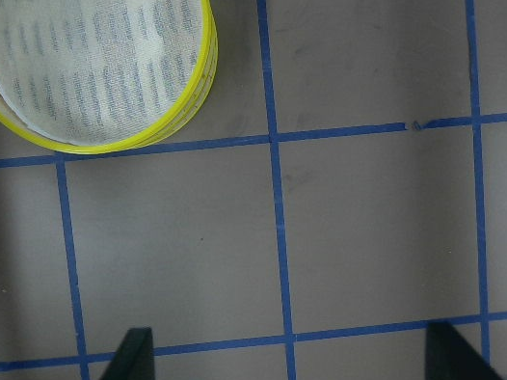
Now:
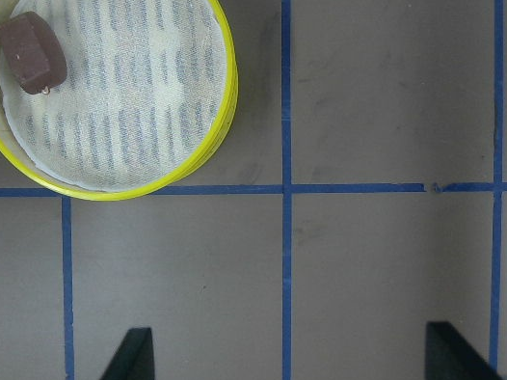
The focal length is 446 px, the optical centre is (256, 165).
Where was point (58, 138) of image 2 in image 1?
[46, 99]
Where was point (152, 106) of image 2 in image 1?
[135, 61]
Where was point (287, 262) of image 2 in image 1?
[279, 209]
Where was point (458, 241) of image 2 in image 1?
[442, 175]
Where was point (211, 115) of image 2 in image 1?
[192, 64]
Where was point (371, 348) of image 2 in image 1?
[366, 284]
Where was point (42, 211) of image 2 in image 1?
[39, 178]
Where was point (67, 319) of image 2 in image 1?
[73, 281]
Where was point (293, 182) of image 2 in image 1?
[279, 131]
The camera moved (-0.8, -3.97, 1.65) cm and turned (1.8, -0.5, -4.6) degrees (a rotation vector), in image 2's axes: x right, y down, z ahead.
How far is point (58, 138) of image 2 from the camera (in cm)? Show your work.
In image 1: (46, 99)
Lens distortion: small
Corrected for the turn = (46, 99) rotated by (-1.8, 0.5, 4.6) degrees = (57, 97)
Disparity in y = 97 - 138 = -41 px
Pixels from centre = 97 - 165 = -68 px
Depth = (focal length * move down - pixels from centre * move ahead) / disparity = (446 * (-3.97) - (-68) * 1.65) / (-41) = (-1770.62 - (-112.2)) / (-41) = -1658.42 / (-41) = 40.4 cm
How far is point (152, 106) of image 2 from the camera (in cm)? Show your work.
In image 1: (135, 61)
Lens distortion: small
Corrected for the turn = (135, 61) rotated by (-1.8, 0.5, 4.6) degrees = (148, 67)
Disparity in y = 67 - 106 = -39 px
Pixels from centre = 67 - 165 = -98 px
Depth = (focal length * move down - pixels from centre * move ahead) / disparity = (446 * (-3.97) - (-98) * 1.65) / (-39) = (-1770.62 - (-161.7)) / (-39) = -1608.92 / (-39) = 41.3 cm
